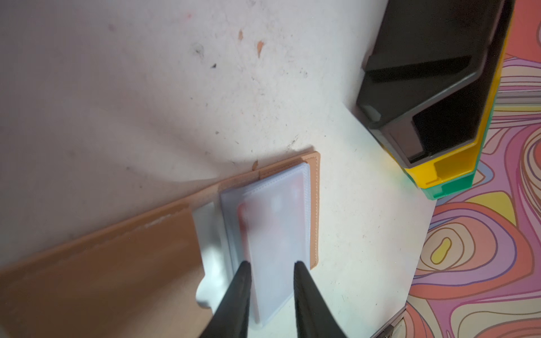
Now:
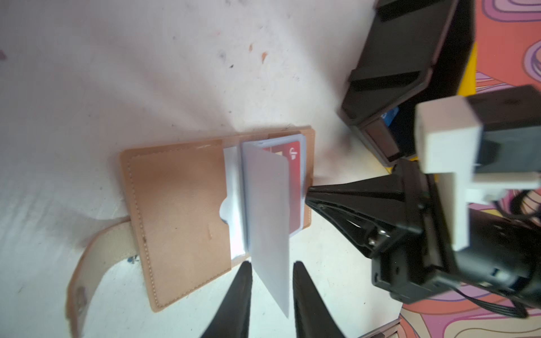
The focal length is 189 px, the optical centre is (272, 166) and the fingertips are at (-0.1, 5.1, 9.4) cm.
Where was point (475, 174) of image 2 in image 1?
out of view
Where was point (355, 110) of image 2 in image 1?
[375, 109]
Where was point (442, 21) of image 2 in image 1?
out of view
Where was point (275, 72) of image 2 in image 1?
[277, 68]
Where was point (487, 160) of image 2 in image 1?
out of view
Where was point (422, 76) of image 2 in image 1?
[474, 62]
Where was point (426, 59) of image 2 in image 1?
[478, 39]
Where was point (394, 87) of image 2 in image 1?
[429, 77]
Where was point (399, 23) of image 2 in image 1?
out of view
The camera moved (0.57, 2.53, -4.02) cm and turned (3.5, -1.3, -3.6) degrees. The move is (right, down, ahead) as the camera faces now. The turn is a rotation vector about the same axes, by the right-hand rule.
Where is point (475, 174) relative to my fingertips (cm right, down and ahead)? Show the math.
Match in image 1: out of view, so can't triangulate
Estimated depth ≈ 9.9 cm
Right of the camera = (x − centre x) × depth / focal length = (475 − 272) × 9.9 / 189 = 10.6 cm
Down from the camera = (y − centre y) × depth / focal length = (174 − 166) × 9.9 / 189 = 0.4 cm
From the fingertips = (right, down, depth) − fingertips = (10.6, 0.4, 9.9) − (-0.1, 5.1, 9.4) = (10.7, -4.7, 0.5) cm
Would the fingertips close on that exact spot? no
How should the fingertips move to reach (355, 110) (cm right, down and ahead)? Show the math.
Match in image 1: (375, 109)
Lens distortion: small
Corrected for the turn = (375, 109) rotated by (-3.5, 1.3, 3.6) degrees = (382, 127)
Disparity in x = 382 − 355 = 27 px
Pixels from centre = 382 − 272 = 110 px
Depth = (focal length × move right − pixels from centre × move ahead) / disparity = (189 × 0.57 − 110 × (-4.02)) / 27 = (107.73 − (-442.2)) / 27 = 549.93 / 27 = 20.4 cm
Right of the camera ≈ 9.0 cm
Down from the camera ≈ -5.6 cm
From the fingertips = (right, down, depth) − fingertips = (9.0, -5.6, 20.4) − (-0.1, 5.1, 9.4) = (9.1, -10.7, 11.0) cm
Would the fingertips close on that exact spot? no
